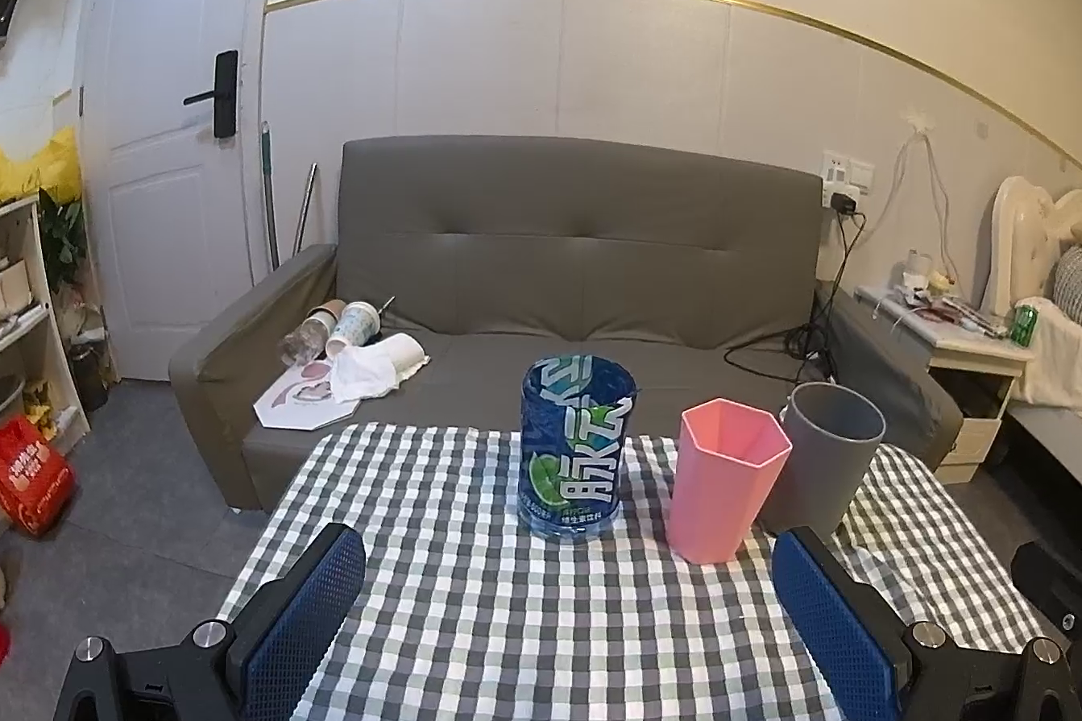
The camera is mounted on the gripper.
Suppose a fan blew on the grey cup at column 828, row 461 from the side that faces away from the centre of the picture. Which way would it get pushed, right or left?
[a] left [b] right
a

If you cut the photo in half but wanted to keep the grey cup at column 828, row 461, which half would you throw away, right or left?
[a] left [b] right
a

